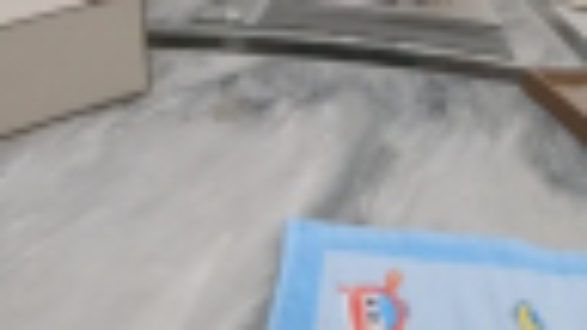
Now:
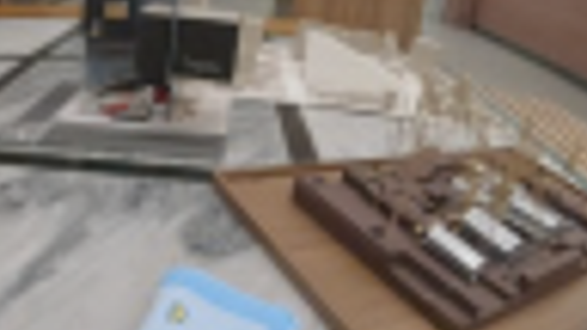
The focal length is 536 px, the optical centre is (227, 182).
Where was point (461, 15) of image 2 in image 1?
out of view
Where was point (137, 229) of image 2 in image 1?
[462, 147]
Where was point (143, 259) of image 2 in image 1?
[497, 198]
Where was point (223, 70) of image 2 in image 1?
out of view
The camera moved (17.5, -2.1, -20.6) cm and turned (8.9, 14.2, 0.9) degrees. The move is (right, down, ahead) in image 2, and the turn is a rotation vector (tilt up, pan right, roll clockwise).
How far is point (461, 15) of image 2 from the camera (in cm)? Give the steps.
Match in image 1: out of view, so can't triangulate
Estimated depth ≈ 666.0 cm
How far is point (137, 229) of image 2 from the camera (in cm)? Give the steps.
Match in image 1: (462, 147)
Lens distortion: too large to triangulate
Estimated depth ≈ 59.1 cm
